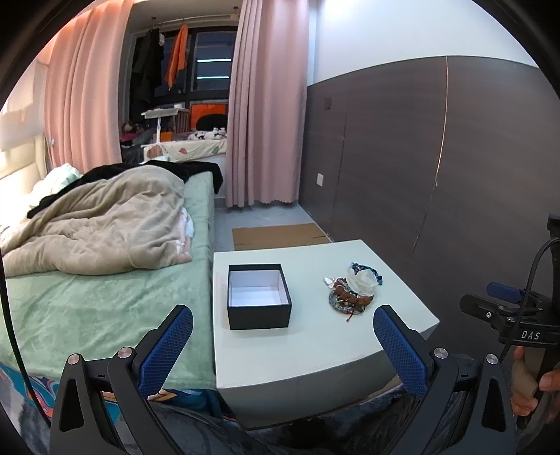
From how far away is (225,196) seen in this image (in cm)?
183.8

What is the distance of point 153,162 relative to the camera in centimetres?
116.3

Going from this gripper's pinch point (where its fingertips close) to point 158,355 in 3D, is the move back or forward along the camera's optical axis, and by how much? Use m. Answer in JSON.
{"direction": "back", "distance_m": 0.061}

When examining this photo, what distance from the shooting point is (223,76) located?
2122 mm

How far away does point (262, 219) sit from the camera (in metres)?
1.834

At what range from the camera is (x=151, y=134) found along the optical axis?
1814 millimetres

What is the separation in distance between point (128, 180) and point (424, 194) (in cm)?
116.9

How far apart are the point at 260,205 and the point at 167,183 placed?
1380mm

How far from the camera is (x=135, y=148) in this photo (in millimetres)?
1516

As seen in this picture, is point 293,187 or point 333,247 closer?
point 333,247

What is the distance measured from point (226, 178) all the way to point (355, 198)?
1.096 m

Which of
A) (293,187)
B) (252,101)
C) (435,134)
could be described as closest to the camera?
(435,134)

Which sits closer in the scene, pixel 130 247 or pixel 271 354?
pixel 271 354

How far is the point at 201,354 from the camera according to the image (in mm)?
302

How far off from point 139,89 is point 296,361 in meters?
2.455

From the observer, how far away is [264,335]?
34.4cm

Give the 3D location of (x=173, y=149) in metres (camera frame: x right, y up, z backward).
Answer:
(-0.956, 0.826, -1.601)

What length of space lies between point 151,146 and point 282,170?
1.232 m

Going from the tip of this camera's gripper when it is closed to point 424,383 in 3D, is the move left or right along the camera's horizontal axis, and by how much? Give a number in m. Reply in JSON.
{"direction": "right", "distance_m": 0.053}

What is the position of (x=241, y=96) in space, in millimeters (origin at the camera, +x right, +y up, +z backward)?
(-319, 1164, -1406)

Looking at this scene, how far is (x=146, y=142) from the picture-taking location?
177.8 cm

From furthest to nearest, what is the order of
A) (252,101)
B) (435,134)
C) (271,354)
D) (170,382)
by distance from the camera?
(252,101)
(435,134)
(271,354)
(170,382)

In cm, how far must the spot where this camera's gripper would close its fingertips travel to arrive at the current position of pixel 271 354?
23.1

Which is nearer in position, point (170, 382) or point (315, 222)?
point (170, 382)

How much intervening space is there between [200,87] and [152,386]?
305.8 cm

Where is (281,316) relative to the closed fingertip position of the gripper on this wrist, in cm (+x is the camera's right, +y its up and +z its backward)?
(-0.1, -8.7, -21.5)

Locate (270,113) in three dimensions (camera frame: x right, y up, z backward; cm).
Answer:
(-9.9, 108.4, -157.4)
